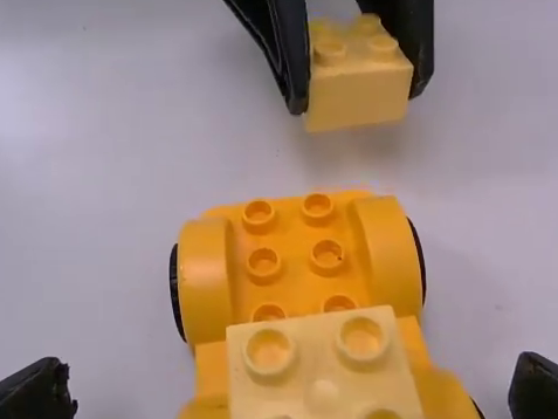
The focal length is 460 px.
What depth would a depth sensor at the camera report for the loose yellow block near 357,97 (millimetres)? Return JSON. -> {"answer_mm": 137}
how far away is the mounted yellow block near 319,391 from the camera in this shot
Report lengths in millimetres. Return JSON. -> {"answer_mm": 76}
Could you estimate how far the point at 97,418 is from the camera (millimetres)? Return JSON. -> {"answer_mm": 115}
